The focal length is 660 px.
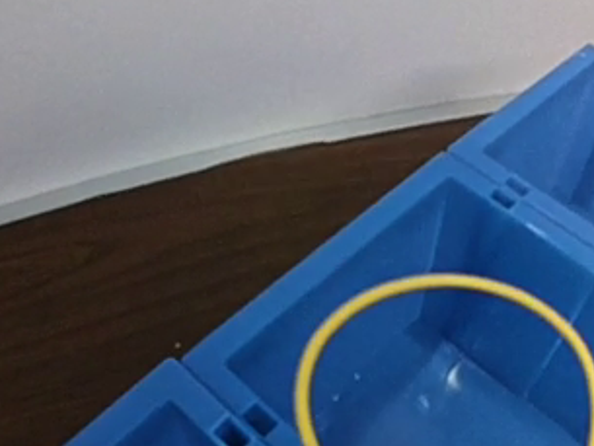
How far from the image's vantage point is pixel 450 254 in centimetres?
30.8

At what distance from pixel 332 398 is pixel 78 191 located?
241 mm

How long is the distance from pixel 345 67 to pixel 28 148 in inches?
9.05

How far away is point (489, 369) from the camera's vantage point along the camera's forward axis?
1.095ft

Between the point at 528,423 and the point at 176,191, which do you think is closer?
the point at 528,423

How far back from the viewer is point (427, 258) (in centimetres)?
31.3

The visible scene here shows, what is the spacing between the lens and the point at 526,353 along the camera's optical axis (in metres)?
0.306

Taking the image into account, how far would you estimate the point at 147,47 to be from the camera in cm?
40.6

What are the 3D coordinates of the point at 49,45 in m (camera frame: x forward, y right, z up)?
(0.381, -0.153, 0.113)

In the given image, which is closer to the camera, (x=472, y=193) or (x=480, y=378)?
(x=472, y=193)

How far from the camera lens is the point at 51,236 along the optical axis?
16.23 inches

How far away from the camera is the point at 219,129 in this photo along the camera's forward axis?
0.473 meters

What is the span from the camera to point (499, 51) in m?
0.496

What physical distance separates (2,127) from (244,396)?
0.294m

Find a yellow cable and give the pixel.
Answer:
(462, 417)

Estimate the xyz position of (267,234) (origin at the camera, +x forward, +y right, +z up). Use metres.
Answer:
(0.408, -0.018, -0.007)

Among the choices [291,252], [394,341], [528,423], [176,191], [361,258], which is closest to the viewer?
[361,258]

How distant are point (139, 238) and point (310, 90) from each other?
0.165 metres
